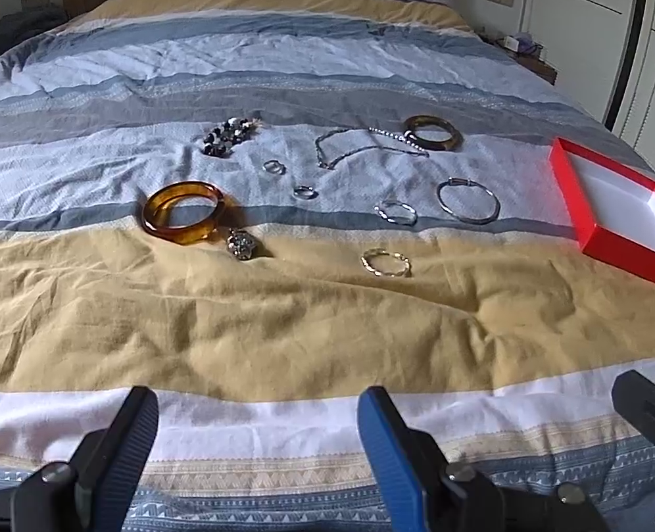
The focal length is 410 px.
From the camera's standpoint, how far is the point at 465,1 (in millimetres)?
1690

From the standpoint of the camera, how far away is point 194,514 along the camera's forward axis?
5.78 inches

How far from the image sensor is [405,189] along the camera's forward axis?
0.408 m

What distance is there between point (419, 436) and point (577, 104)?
103.8cm

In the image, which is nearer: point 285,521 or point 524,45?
point 285,521

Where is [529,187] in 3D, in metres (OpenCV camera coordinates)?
(0.250, -0.097, 0.445)

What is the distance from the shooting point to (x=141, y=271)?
0.946 ft

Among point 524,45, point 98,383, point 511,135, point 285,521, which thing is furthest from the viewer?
point 524,45

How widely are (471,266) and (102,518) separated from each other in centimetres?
32.4

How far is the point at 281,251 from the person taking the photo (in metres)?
0.318

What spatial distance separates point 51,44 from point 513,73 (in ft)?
4.597

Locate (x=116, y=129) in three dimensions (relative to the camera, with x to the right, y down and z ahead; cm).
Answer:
(-27.0, -18.5, 45.6)

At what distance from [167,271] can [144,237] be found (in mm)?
49

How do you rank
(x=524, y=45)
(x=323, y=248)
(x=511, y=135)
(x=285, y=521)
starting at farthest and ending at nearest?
(x=524, y=45) > (x=511, y=135) > (x=323, y=248) > (x=285, y=521)

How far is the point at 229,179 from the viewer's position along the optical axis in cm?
38.1

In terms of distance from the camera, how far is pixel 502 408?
22.9 cm

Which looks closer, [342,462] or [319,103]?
[342,462]

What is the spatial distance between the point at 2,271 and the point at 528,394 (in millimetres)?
429

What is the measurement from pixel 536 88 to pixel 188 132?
2.746 ft

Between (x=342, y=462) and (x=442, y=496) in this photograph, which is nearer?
(x=442, y=496)

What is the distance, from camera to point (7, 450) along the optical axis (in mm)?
167

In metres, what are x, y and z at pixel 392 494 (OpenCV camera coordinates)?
(0.017, 0.052, 0.083)

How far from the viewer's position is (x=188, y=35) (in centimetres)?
89.1
